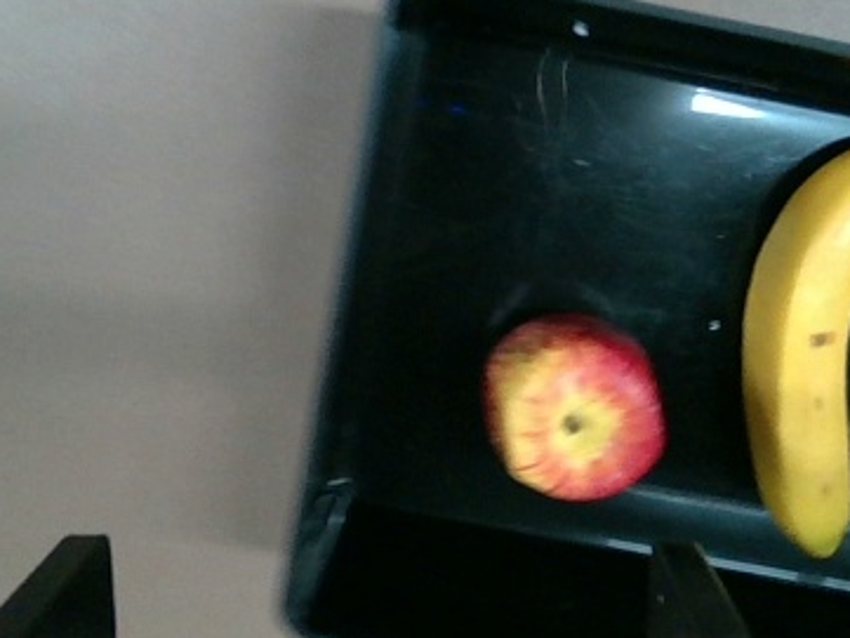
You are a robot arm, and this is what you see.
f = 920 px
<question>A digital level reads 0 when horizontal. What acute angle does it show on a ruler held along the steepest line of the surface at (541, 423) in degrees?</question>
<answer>2 deg.</answer>
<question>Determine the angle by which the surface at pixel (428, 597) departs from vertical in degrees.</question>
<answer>4 deg.</answer>
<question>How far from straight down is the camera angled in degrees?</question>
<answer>14 deg.</answer>
